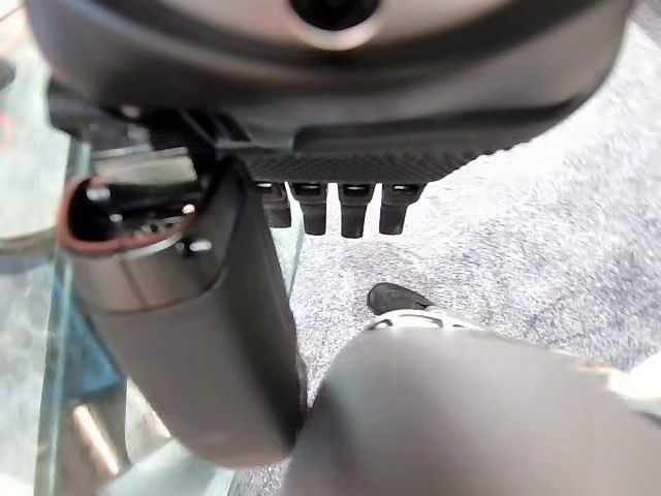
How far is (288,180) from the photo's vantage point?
99mm

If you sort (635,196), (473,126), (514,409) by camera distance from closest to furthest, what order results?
(473,126) → (514,409) → (635,196)

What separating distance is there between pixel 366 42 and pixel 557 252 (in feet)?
2.16

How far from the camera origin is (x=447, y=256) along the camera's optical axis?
602mm

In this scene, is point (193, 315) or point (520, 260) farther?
point (520, 260)

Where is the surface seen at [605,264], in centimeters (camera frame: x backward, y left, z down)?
(-54.1, -48.6, 1.1)

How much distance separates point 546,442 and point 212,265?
82 millimetres

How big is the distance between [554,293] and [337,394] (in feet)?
1.94

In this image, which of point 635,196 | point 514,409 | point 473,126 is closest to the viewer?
point 473,126

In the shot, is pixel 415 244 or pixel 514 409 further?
pixel 415 244

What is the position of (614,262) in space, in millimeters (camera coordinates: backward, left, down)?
(-540, -500, 9)

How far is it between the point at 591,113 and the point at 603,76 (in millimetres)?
712

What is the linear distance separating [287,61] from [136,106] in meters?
0.03

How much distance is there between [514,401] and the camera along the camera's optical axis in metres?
0.08

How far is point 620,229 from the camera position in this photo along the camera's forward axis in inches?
21.19

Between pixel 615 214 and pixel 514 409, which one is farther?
pixel 615 214

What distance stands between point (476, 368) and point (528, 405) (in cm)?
1.4

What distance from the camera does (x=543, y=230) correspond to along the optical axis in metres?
0.56

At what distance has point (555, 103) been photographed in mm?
52

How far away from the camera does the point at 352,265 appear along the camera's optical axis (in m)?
0.64

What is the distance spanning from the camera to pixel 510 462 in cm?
6.5

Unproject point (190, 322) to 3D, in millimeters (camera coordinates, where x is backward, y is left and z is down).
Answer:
(-61, 27, 13)

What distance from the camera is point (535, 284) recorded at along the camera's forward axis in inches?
22.23
